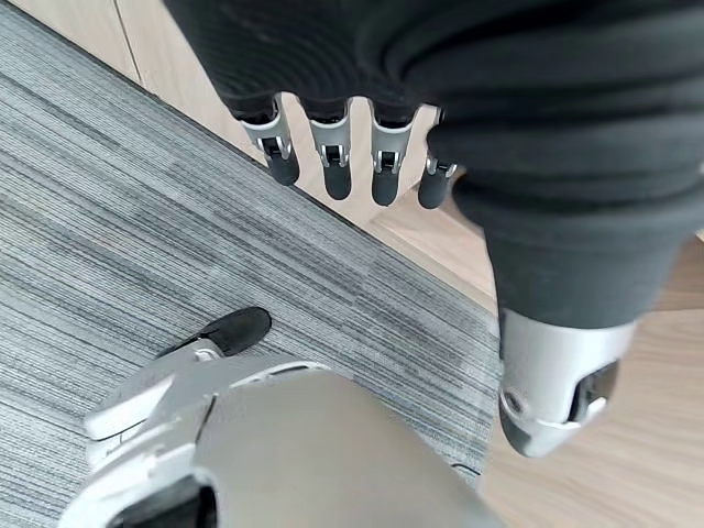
Input: Depth reading at the spot at pixel (452, 384)? Measure in millimetres. Leave out the unit.
Output: 725
Input: Depth reading at the spot at pixel (199, 373)? Measure in millimetres. Leave out the unit.
Output: 211
Input: Depth reading at the spot at pixel (176, 409)? Measure in millimetres. Leave out the unit.
Output: 161
Input: Depth reading at the spot at pixel (59, 119)? Measure in millimetres. Leave out the unit.
Output: 533
Input: Depth reading at the spot at pixel (100, 136)? Measure in millimetres. Leave out the unit.
Output: 549
Input: Depth reading at the spot at pixel (259, 206)? Measure in millimetres. Leave out the unit.
Output: 626
